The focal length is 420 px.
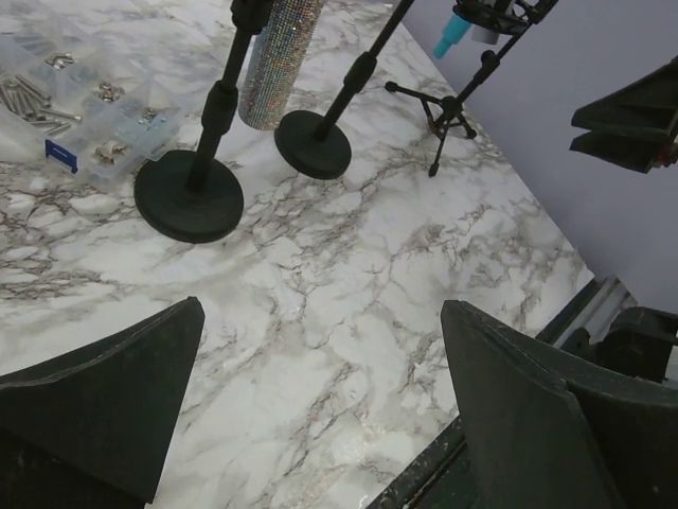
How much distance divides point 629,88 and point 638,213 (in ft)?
1.439

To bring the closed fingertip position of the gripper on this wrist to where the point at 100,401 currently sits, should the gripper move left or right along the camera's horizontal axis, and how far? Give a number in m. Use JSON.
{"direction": "left", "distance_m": 0.044}

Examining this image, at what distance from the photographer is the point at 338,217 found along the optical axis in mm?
527

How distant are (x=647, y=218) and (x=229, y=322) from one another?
72.5 cm

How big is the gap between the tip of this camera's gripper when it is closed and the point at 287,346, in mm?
275

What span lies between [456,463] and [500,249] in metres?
0.350

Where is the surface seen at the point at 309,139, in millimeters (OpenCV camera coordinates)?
(-42, -158, 546)

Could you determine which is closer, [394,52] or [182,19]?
[182,19]

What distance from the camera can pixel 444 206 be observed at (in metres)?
0.648

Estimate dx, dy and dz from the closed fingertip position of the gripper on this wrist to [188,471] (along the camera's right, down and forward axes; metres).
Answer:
(-0.114, 0.147, 0.173)

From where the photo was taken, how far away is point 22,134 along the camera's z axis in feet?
1.259

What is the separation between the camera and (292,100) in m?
0.595

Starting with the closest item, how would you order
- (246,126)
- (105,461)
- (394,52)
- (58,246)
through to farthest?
(105,461) → (58,246) → (246,126) → (394,52)

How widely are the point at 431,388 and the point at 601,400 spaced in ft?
1.417

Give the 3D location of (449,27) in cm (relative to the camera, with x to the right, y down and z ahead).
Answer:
(16.7, -35.9, 63.6)

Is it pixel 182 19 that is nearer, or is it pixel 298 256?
pixel 298 256

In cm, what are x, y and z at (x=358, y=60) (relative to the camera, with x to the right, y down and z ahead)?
(1.9, -22.0, 45.8)

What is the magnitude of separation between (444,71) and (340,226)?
0.570 m

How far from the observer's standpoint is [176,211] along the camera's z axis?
0.405m

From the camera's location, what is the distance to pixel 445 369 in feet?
1.619

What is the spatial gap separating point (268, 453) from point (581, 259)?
68.6 centimetres

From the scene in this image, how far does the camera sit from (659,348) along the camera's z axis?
46.9cm

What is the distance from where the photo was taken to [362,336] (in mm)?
459

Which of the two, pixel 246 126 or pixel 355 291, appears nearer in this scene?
pixel 355 291

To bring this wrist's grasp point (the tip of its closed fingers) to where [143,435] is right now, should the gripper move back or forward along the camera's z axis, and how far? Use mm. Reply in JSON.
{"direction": "back", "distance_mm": 45}

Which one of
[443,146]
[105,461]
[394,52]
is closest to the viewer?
[105,461]

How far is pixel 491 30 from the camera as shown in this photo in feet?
1.166
